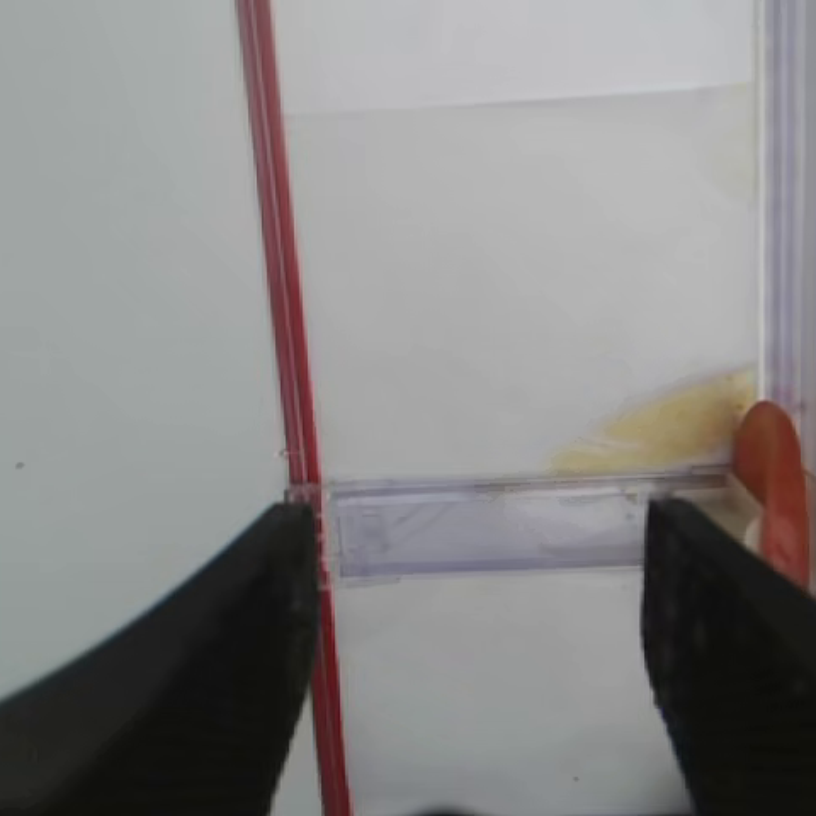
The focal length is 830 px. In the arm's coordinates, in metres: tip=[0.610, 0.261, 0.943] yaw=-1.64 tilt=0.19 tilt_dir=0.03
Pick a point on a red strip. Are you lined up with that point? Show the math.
Red strip: at (257, 26)
Spot straight below the gripper: (482, 358)
Error right in the image ≈ -0.071 m
Error up in the image ≈ 0.106 m
Image right, in the arm's axes = (cos(yaw), sin(yaw)) = (cos(-1.64), sin(-1.64)) = (-0.069, -0.998)
Image up, in the arm's axes = (-sin(yaw), cos(yaw)) = (0.998, -0.069)
Move = error right × image right + error up × image up = -0.071 × (-0.069, -0.998) + 0.106 × (0.998, -0.069) = (0.111, 0.064) m
Target = tip + move = (0.610, 0.261) + (0.111, 0.064) = (0.721, 0.325) m
Distance to move = √(0.111² + 0.064²) = 0.128 m
Lined up (within 0.02 m)? 0.128 ≥ 0.02, so no
